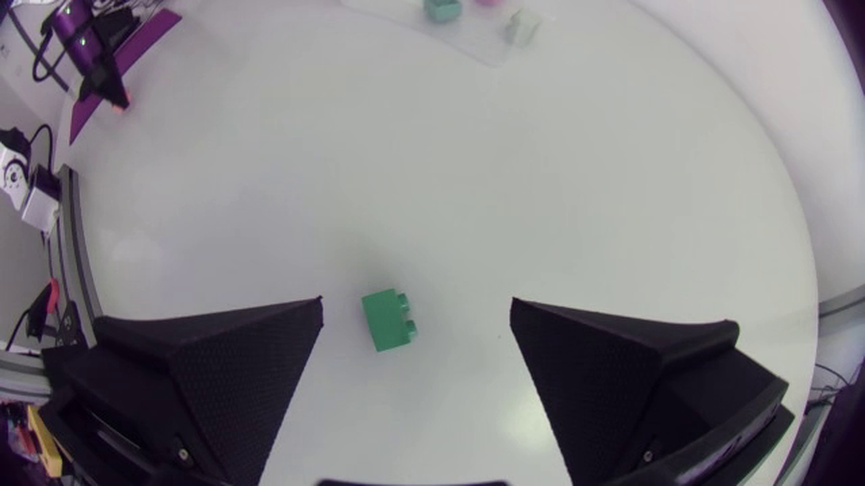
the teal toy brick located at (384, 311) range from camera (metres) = 0.167
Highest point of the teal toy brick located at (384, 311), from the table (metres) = 0.023
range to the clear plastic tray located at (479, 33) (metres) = 0.276
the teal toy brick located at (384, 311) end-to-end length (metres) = 0.032
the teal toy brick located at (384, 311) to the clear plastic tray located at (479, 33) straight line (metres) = 0.289
